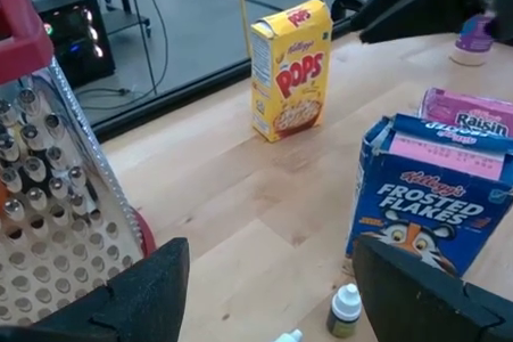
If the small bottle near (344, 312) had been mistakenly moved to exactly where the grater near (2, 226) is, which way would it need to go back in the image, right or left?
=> right
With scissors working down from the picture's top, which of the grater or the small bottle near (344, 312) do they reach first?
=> the grater
